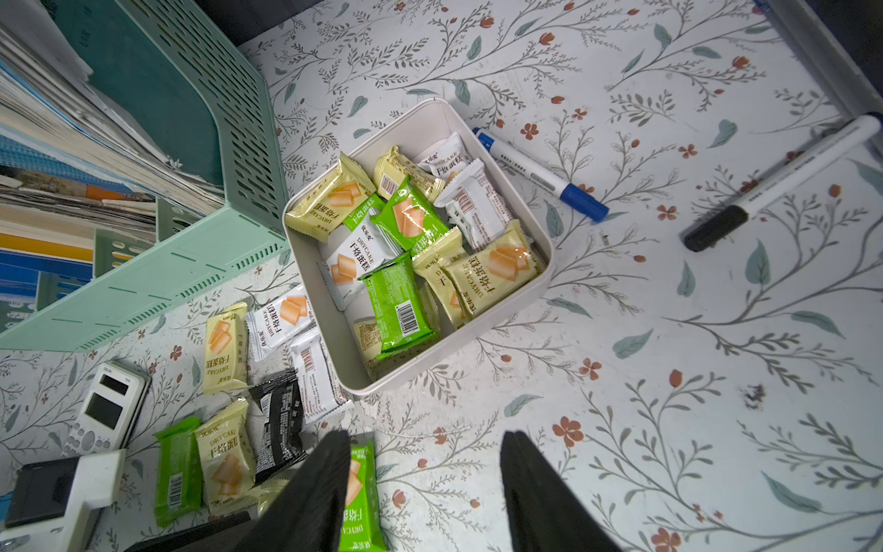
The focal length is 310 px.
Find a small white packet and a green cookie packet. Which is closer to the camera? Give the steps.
Small white packet: at (283, 319), depth ≈ 31.1 cm
Green cookie packet: at (409, 219), depth ≈ 27.8 cm
Comparison: 27.8 < 31.1
Closer to the camera: green cookie packet
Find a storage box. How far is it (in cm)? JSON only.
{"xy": [430, 121], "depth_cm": 29.9}
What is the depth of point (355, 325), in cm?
29.1
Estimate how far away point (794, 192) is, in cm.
22.9
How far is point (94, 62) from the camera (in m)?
0.209
